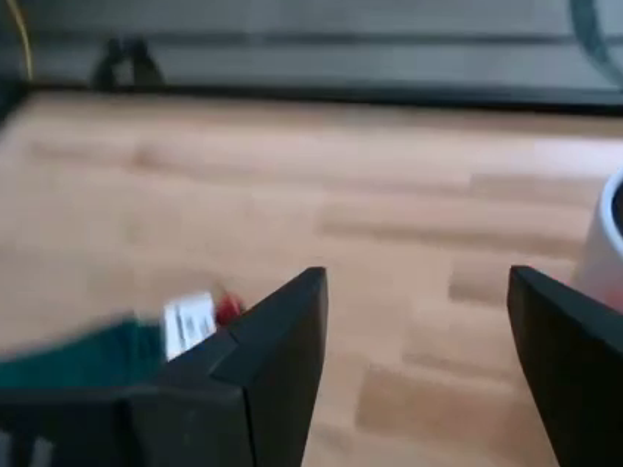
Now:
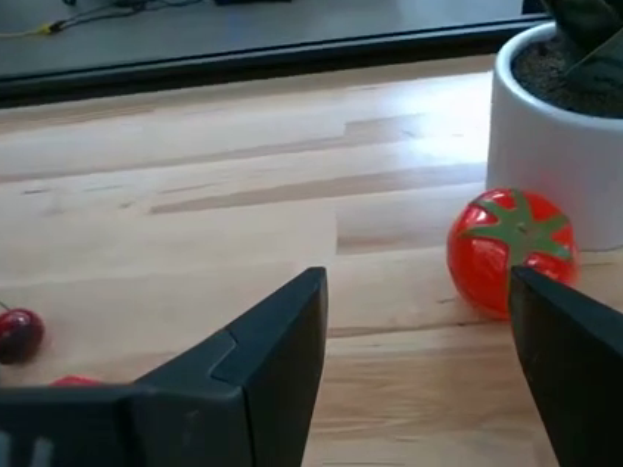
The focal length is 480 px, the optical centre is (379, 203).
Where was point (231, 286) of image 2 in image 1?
[369, 307]
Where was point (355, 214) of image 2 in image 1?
[467, 266]
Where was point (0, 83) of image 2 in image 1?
[209, 83]
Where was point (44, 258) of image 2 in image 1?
[243, 251]
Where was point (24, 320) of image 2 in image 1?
[235, 301]
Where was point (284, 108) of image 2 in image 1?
[424, 147]
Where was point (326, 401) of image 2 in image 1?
[424, 412]
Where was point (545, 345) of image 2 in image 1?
on the gripper
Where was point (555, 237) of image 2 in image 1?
hidden
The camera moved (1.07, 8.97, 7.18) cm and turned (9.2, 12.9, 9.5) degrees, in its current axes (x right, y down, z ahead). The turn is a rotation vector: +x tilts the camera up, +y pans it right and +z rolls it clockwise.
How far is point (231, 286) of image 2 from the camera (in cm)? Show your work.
Same point in image 1: (369, 307)
Lens distortion: small
Without the rotation = (369, 307) rotated by (-9.2, -12.9, -9.5) degrees = (281, 405)
Parallax in y = 405 - 286 = 119 px
Pixels from centre = 405 - 203 = 202 px
Depth = (focal length * move down - pixels from centre * move ahead) / parallax = (480 * 8.97 - 202 * 7.18) / 119 = (4305.6 - 1450.36) / 119 = 2855.24 / 119 = 24.0 cm
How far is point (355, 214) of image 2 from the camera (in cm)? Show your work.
Same point in image 1: (467, 266)
Lens distortion: small
Without the rotation = (467, 266) rotated by (-9.2, -12.9, -9.5) degrees = (375, 338)
Parallax in y = 338 - 214 = 124 px
Pixels from centre = 338 - 203 = 135 px
Depth = (focal length * move down - pixels from centre * move ahead) / parallax = (480 * 8.97 - 135 * 7.18) / 124 = (4305.6 - 969.3) / 124 = 3336.3 / 124 = 26.9 cm
